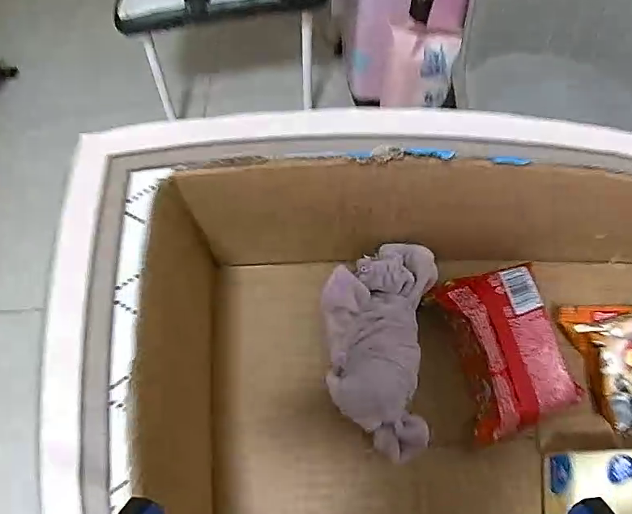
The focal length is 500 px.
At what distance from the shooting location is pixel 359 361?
0.817ft

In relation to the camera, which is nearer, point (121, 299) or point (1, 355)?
point (121, 299)

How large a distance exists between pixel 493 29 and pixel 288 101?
0.651m

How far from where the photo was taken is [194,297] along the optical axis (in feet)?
0.859

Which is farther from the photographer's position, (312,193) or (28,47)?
(28,47)

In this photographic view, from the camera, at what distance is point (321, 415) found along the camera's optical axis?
0.904ft

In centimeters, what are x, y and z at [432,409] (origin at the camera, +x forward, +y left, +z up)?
(27.7, -6.8, -8.9)

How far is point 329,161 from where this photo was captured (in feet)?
0.727

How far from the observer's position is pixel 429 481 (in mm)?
259

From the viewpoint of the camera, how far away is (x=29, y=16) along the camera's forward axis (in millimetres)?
1551

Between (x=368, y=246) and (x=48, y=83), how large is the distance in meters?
1.515

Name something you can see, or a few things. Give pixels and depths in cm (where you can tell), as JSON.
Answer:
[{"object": "yellow tissue pack", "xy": [602, 487]}, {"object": "orange panda snack bag", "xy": [623, 361], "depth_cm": 23.7}, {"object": "red snack pack", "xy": [510, 357], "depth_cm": 25.8}, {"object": "open cardboard box", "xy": [181, 374], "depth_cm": 23.4}, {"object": "rolled lilac cloth", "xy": [380, 341], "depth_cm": 25.1}]

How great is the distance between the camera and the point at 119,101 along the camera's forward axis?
1.311 m

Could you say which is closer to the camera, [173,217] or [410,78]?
[173,217]

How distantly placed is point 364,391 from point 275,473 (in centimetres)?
7.4

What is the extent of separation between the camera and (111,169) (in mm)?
360

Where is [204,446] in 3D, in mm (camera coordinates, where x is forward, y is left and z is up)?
(253, 63, -101)

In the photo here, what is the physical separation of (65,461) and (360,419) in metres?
0.197
